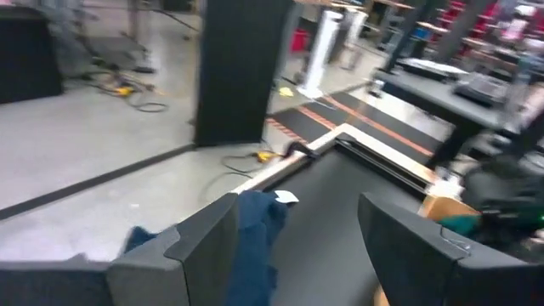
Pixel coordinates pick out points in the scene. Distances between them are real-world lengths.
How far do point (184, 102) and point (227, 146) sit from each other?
771 mm

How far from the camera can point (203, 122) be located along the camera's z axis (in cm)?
190.8

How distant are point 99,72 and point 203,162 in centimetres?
165.4

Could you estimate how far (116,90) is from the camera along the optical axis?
2476 mm

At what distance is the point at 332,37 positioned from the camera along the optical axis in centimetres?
317.3

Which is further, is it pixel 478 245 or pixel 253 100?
pixel 253 100

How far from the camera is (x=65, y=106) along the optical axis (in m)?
2.14

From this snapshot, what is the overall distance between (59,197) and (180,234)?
183.5 cm

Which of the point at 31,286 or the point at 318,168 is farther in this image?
the point at 318,168

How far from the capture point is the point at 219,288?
0.08 metres

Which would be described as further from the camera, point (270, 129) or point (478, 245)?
point (270, 129)

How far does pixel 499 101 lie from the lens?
1.03 metres

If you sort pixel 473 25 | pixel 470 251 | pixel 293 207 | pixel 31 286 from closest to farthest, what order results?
1. pixel 31 286
2. pixel 470 251
3. pixel 293 207
4. pixel 473 25

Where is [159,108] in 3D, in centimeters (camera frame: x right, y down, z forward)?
(-101.3, -41.8, 241.6)

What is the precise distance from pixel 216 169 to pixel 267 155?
44.8 centimetres

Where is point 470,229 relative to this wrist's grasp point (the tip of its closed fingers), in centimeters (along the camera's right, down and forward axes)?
(31.2, 10.3, 33.7)

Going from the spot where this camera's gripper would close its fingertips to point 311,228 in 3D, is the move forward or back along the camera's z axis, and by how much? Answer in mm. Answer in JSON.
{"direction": "forward", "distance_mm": 447}

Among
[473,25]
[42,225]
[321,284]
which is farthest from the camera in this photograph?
[42,225]

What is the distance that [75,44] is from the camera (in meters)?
2.65

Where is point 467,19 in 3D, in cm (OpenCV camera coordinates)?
(71.4, -50.1, 100.5)

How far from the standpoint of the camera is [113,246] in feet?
4.33

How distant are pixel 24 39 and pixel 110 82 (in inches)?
27.89

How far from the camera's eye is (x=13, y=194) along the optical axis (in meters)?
1.43

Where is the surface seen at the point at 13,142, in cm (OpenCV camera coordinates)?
(-164.9, -8.5, 172.0)

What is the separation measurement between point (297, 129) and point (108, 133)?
5.282ft

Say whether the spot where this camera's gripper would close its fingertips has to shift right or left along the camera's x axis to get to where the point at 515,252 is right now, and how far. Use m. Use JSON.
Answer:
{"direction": "right", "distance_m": 0.290}

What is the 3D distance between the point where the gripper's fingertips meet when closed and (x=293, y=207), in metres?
0.49
